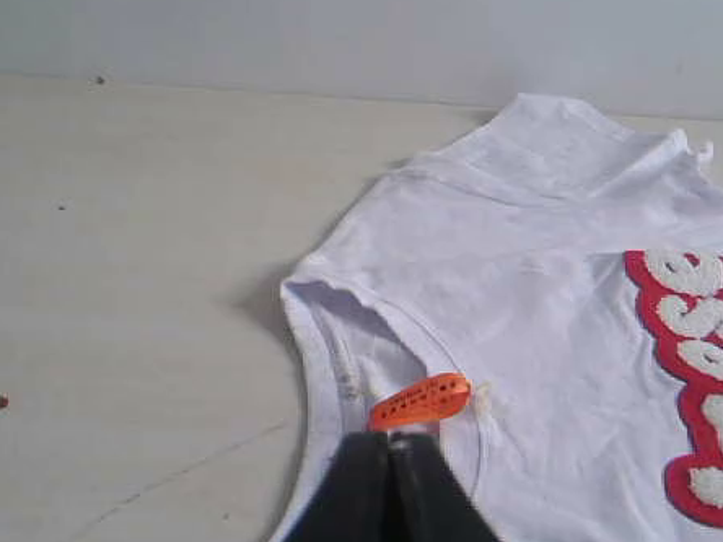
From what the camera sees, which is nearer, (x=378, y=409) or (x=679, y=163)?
(x=378, y=409)

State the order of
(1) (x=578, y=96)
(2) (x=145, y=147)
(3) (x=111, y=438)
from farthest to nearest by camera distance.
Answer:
(1) (x=578, y=96) > (2) (x=145, y=147) > (3) (x=111, y=438)

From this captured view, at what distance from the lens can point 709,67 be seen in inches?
25.26

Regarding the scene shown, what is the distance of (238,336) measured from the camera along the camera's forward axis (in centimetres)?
41.2

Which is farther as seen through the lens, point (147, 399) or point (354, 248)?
point (354, 248)

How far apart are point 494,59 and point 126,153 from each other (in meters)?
0.296

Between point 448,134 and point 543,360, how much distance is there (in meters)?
0.266

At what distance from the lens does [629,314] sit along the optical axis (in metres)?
0.438

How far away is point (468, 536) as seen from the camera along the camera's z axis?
8.5 centimetres

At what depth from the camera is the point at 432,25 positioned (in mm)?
632

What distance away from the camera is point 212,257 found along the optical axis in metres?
0.469

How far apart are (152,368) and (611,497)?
0.718ft

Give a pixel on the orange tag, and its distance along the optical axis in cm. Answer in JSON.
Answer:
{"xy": [420, 401], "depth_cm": 35.4}

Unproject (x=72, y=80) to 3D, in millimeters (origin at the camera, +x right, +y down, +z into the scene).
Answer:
(-238, -157, 675)

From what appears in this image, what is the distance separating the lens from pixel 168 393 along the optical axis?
376mm

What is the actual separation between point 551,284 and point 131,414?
9.45 inches

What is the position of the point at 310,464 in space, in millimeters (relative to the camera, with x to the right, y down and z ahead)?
(-22, 83, 344)

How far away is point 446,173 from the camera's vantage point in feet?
1.857
